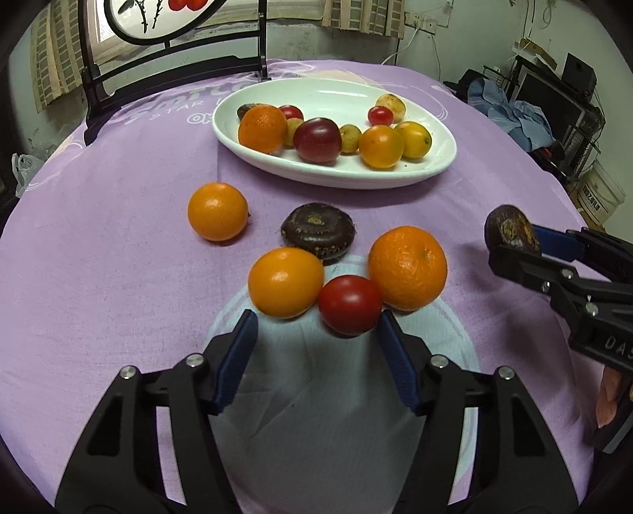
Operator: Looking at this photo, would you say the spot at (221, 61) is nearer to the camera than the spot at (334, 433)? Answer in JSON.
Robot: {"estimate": false}
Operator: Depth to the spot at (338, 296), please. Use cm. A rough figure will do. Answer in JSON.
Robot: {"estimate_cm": 11}
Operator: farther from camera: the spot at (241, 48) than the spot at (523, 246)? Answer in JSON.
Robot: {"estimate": true}
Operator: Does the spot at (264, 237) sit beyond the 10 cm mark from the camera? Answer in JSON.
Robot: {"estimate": true}
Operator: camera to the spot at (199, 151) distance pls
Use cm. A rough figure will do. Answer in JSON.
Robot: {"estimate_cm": 20}
